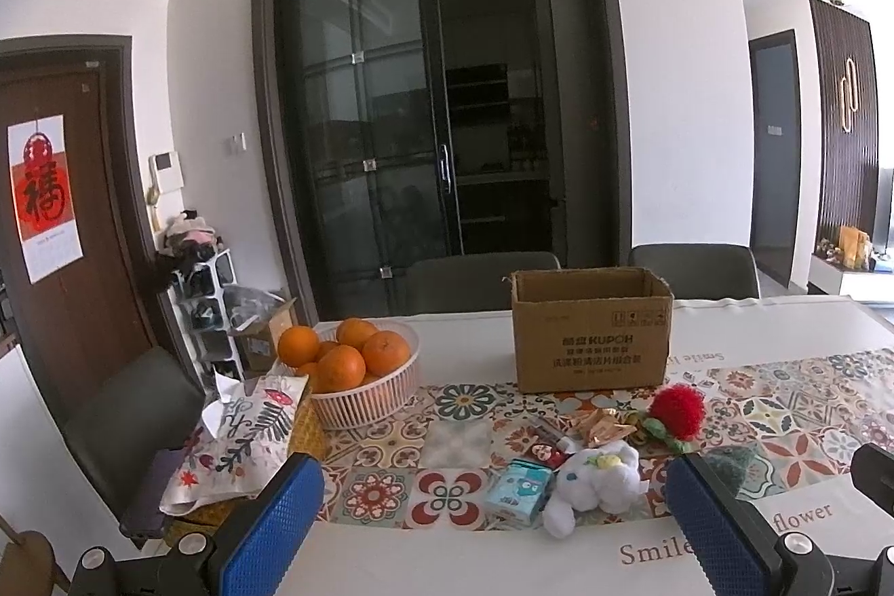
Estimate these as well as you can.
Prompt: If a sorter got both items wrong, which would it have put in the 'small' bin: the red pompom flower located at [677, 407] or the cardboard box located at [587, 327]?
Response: The cardboard box

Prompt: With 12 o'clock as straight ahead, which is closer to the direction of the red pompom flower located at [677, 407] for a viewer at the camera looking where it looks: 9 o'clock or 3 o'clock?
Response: 3 o'clock

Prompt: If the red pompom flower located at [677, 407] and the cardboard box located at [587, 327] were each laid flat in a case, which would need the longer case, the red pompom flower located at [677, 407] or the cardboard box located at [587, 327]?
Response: The cardboard box

